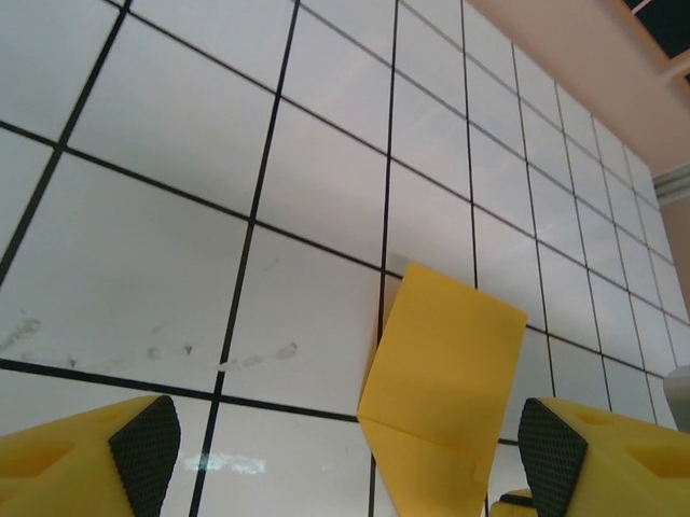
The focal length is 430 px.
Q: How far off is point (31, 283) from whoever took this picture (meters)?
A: The camera is 0.178 m from point (31, 283).
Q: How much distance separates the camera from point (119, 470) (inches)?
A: Depth: 2.8 in.
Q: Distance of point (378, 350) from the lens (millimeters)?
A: It's 269 mm away.
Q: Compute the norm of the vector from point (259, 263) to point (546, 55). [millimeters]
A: I'd say 559 mm.
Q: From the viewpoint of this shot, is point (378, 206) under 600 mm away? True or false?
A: true
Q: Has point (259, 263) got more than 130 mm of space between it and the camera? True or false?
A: true
